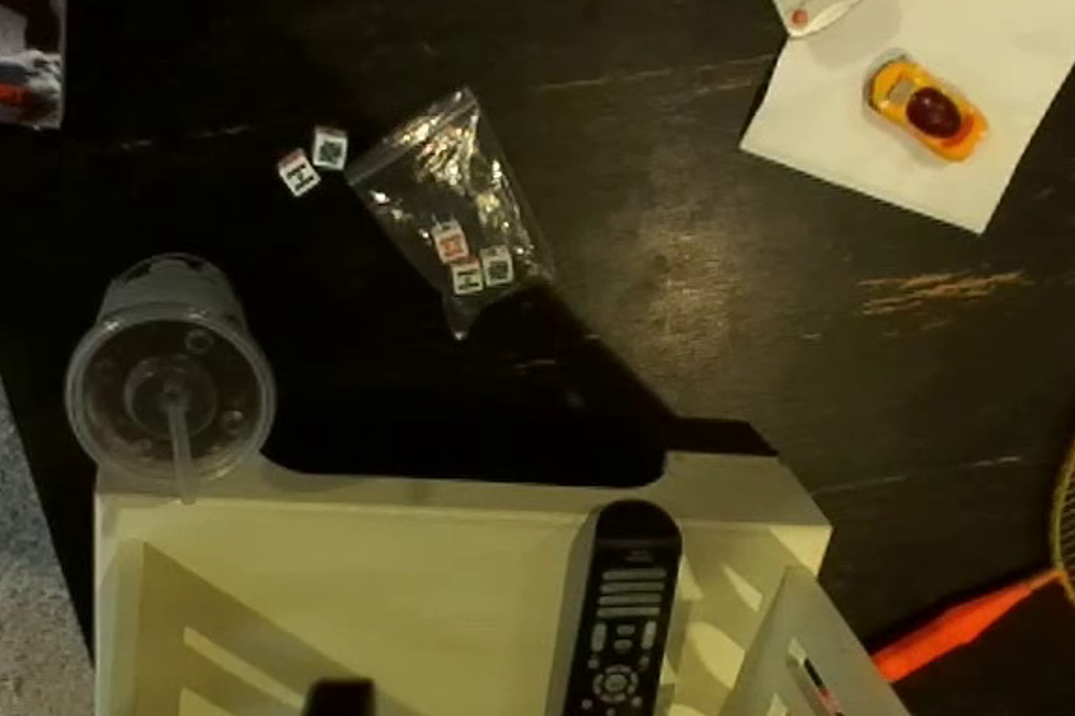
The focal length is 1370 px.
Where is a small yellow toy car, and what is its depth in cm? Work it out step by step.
Pixel: (917, 101)
Endpoints: (874, 72), (974, 144)
Size in the image = √((974 - 874)² + (144 - 72)²) = 123 px
Actual size ≈ 7.1 cm
Distance = focal length · actual size / size in the image = 1370 · 7.1 / 123 = 79.1 cm
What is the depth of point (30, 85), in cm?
61.7
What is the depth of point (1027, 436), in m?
0.905
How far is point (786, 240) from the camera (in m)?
0.797
